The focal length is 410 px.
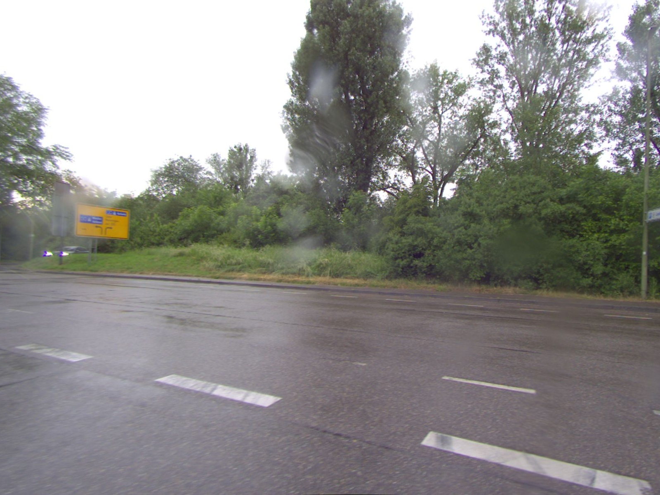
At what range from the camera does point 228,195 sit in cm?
4579

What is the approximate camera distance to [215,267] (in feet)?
70.0

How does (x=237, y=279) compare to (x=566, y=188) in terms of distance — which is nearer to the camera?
(x=566, y=188)

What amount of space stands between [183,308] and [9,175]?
37.3 metres

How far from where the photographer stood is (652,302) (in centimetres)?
1051

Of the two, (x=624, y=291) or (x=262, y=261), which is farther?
(x=262, y=261)

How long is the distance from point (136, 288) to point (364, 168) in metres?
20.1

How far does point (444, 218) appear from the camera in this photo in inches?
675

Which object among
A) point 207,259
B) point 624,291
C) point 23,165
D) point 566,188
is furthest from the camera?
point 23,165

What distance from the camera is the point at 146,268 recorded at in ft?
74.2

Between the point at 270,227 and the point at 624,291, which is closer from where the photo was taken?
the point at 624,291

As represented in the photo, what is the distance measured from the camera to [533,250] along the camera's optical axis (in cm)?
1402

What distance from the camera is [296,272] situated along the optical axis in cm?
1901

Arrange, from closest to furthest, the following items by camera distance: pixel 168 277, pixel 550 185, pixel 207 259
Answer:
pixel 550 185, pixel 168 277, pixel 207 259

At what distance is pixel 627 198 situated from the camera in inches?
527

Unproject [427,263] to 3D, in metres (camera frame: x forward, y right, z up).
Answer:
(15.98, 3.89, -0.60)

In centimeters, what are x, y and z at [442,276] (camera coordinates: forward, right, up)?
(1577, 446, -108)

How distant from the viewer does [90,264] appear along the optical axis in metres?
24.9

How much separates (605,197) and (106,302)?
54.7 ft

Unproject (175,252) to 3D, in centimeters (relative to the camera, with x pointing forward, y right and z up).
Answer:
(2544, -942, -28)

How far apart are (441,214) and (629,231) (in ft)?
22.6

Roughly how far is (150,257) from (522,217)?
20.2 meters

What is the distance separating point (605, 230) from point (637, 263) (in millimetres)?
1646
